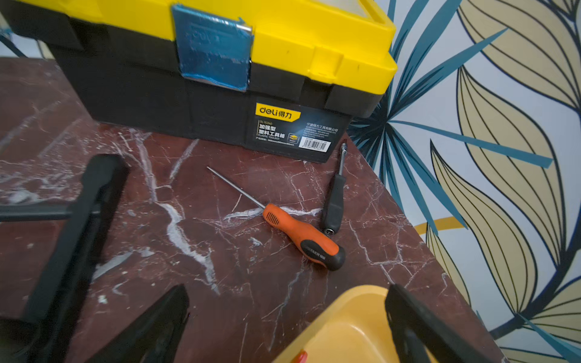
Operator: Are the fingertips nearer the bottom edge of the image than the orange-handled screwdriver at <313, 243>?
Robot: Yes
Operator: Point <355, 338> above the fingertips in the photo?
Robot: No
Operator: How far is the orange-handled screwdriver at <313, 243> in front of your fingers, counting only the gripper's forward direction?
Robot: 102 millimeters
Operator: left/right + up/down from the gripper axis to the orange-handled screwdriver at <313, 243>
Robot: Right: 28 millimeters / down: 66 millimeters
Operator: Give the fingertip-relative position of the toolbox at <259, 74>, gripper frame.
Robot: Left: 28 millimeters / up: 84 millimeters / forward: 162 millimeters
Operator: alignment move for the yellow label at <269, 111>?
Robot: Left: 22 millimeters / up: 46 millimeters
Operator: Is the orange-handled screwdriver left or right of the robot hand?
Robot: Right
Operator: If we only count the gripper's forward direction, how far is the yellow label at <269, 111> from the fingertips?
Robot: 192 millimeters
